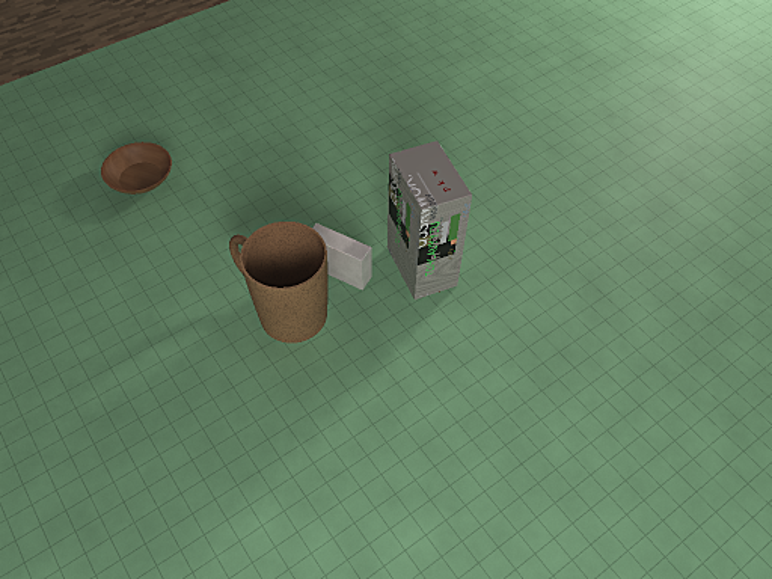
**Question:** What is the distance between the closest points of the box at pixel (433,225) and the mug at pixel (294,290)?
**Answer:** 9.2 cm.

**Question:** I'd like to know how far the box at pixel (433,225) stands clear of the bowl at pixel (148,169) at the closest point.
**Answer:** 29.4 cm.

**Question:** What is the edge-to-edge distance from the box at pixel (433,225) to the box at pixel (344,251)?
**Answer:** 3.3 cm.

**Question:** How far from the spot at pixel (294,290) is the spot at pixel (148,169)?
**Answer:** 35.8 cm.

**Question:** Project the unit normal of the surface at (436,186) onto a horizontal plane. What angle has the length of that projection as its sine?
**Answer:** 0 degrees.

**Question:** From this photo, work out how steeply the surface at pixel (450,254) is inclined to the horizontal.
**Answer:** 90 degrees.

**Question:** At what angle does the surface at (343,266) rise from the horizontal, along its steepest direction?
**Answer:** 90 degrees.

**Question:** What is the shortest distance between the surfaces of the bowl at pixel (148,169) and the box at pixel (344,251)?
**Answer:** 22.2 cm.

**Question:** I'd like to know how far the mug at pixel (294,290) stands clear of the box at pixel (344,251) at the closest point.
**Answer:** 2.5 cm.

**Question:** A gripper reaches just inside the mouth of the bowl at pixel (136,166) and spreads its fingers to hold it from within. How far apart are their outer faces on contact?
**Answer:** 8.5 cm.

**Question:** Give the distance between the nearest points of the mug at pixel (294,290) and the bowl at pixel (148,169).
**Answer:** 17.7 cm.

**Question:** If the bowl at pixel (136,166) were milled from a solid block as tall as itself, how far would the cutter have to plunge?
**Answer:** 2.0 cm.

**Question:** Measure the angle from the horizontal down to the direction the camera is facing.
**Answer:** 55 degrees.

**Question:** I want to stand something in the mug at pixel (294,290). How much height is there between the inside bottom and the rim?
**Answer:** 10.7 cm.

